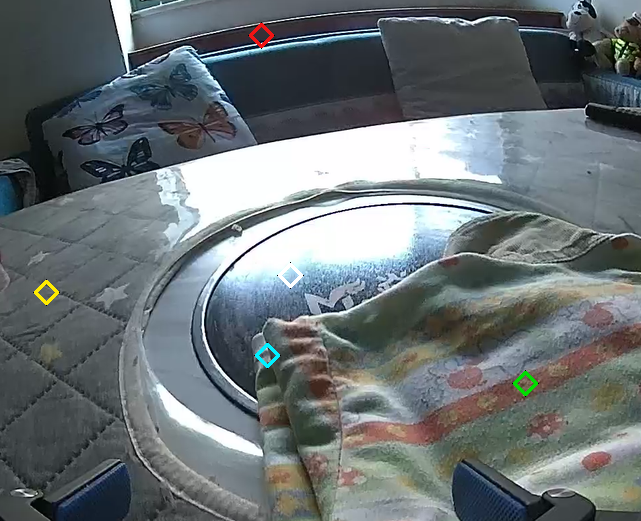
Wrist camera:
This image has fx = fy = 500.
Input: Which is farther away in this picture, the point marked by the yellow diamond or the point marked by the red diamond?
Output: The point marked by the red diamond
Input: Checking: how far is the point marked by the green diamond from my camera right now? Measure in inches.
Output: 6.8 inches
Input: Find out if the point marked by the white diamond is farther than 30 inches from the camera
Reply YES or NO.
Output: NO
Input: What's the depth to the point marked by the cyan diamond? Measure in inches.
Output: 8.8 inches
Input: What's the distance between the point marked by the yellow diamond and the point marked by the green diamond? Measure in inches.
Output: 12.4 inches
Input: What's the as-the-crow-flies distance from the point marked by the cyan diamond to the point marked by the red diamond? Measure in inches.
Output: 84.6 inches
